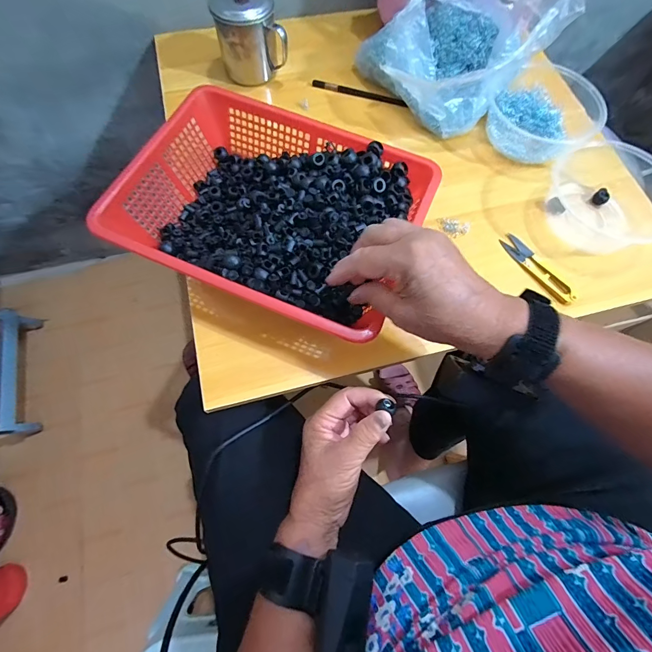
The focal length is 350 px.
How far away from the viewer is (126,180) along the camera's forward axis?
0.360 meters

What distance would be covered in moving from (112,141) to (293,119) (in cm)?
51.4

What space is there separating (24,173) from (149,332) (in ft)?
1.433

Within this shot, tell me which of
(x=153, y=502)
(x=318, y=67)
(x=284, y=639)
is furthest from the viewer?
(x=153, y=502)

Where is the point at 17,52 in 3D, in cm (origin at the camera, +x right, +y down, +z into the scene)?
(-46.3, -41.0, 52.8)

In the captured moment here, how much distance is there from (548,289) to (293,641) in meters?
0.414

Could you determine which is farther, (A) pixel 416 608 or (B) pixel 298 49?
(B) pixel 298 49

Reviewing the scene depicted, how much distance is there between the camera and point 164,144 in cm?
38.4

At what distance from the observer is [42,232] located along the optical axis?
845mm

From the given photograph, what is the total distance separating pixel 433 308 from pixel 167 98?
0.509 m

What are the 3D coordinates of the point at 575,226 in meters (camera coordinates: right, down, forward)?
(0.315, -0.125, 0.444)

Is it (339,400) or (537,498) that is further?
(537,498)

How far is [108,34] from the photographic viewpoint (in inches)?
21.50

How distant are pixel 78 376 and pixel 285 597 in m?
0.814

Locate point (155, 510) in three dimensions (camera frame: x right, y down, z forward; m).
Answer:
(-0.384, 0.416, 0.792)

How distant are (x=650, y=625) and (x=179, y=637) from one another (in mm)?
534

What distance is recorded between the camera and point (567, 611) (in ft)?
0.621

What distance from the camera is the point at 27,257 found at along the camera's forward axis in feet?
3.058

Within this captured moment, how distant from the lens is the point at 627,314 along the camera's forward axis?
3.280 feet

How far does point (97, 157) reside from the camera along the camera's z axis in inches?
28.44

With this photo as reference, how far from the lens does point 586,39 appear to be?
0.740 metres

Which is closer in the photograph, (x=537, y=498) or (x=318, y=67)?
(x=537, y=498)

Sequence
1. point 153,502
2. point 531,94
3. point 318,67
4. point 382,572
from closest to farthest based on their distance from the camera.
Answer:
1. point 382,572
2. point 531,94
3. point 318,67
4. point 153,502
